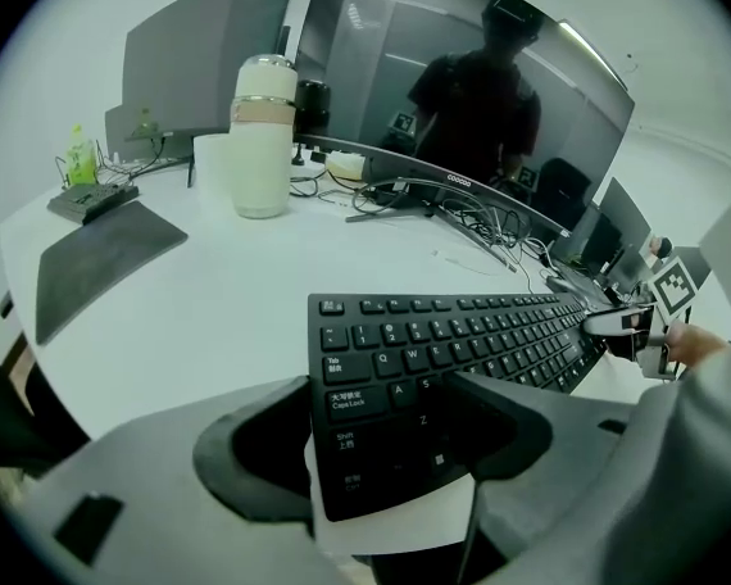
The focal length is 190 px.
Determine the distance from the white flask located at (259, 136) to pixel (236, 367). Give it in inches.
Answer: ~9.3in
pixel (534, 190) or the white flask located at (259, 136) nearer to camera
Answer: the white flask located at (259, 136)
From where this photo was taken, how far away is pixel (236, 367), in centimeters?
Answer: ~11.2cm
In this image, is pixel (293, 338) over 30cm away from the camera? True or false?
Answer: false
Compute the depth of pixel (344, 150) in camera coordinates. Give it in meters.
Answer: ~0.273m
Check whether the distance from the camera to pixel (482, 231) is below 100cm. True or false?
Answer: true
